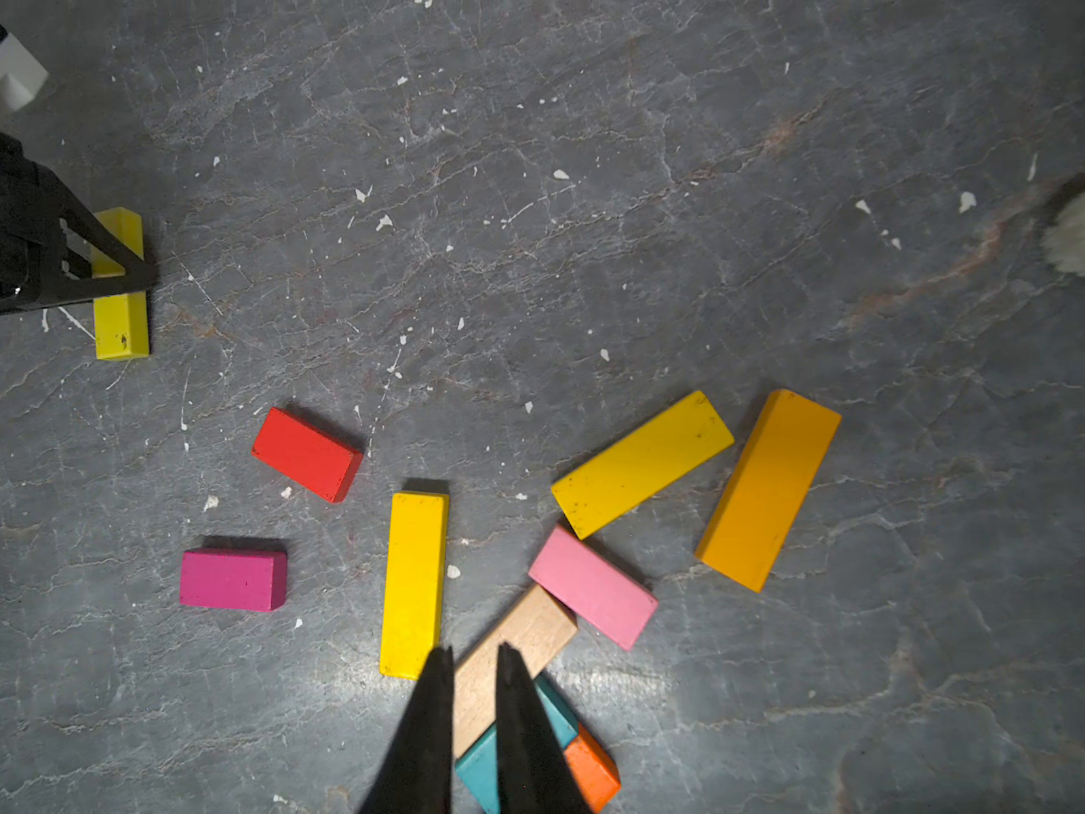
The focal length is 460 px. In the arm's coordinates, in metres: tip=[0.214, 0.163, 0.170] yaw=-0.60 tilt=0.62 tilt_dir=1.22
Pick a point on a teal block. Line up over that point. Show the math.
Teal block: pixel (474, 776)
Spot straight below the gripper: (535, 547)
Error right in the image ≈ -0.030 m
Error up in the image ≈ -0.105 m
Image right, in the arm's axes = (cos(yaw), sin(yaw)) = (cos(-0.60), sin(-0.60)) = (0.825, -0.565)
Image up, in the arm's axes = (-sin(yaw), cos(yaw)) = (0.565, 0.825)
Move = error right × image right + error up × image up = -0.030 × (0.825, -0.565) + (-0.105) × (0.565, 0.825) = (-0.084, -0.070) m
Target = tip + move = (0.214, 0.163) + (-0.084, -0.070) = (0.130, 0.093) m
Length of the move = √((-0.084)² + (-0.070)²) = 0.109 m
Already lined up (within 0.02 m)? 0.109 ≥ 0.02, so no
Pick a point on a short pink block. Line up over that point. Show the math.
Short pink block: pixel (592, 587)
Spot straight below the gripper: (535, 547)
Error right in the image ≈ 0.030 m
Error up in the image ≈ -0.016 m
Image right, in the arm's axes = (cos(yaw), sin(yaw)) = (cos(-0.60), sin(-0.60)) = (0.825, -0.565)
Image up, in the arm's axes = (-sin(yaw), cos(yaw)) = (0.565, 0.825)
Move = error right × image right + error up × image up = 0.030 × (0.825, -0.565) + (-0.016) × (0.565, 0.825) = (0.016, -0.030) m
Target = tip + move = (0.214, 0.163) + (0.016, -0.030) = (0.230, 0.133) m
Length of the move = √(0.016² + (-0.030)²) = 0.034 m
Already lined up (within 0.02 m)? 0.034 ≥ 0.02, so no
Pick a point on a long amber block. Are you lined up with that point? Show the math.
Long amber block: pixel (767, 490)
Spot straight below the gripper: (535, 547)
Error right in the image ≈ 0.117 m
Error up in the image ≈ 0.031 m
Image right, in the arm's axes = (cos(yaw), sin(yaw)) = (cos(-0.60), sin(-0.60)) = (0.825, -0.565)
Image up, in the arm's axes = (-sin(yaw), cos(yaw)) = (0.565, 0.825)
Move = error right × image right + error up × image up = 0.117 × (0.825, -0.565) + 0.031 × (0.565, 0.825) = (0.114, -0.041) m
Target = tip + move = (0.214, 0.163) + (0.114, -0.041) = (0.328, 0.122) m
Length of the move = √(0.114² + (-0.041)²) = 0.121 m
Lined up (within 0.02 m)? 0.121 ≥ 0.02, so no
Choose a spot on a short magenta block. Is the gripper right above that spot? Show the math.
Short magenta block: pixel (232, 580)
Spot straight below the gripper: (535, 547)
Error right in the image ≈ -0.173 m
Error up in the image ≈ -0.020 m
Image right, in the arm's axes = (cos(yaw), sin(yaw)) = (cos(-0.60), sin(-0.60)) = (0.825, -0.565)
Image up, in the arm's axes = (-sin(yaw), cos(yaw)) = (0.565, 0.825)
Move = error right × image right + error up × image up = -0.173 × (0.825, -0.565) + (-0.020) × (0.565, 0.825) = (-0.154, 0.081) m
Target = tip + move = (0.214, 0.163) + (-0.154, 0.081) = (0.060, 0.244) m
Length of the move = √((-0.154)² + 0.081²) = 0.174 m
Lined up (within 0.02 m)? 0.174 ≥ 0.02, so no
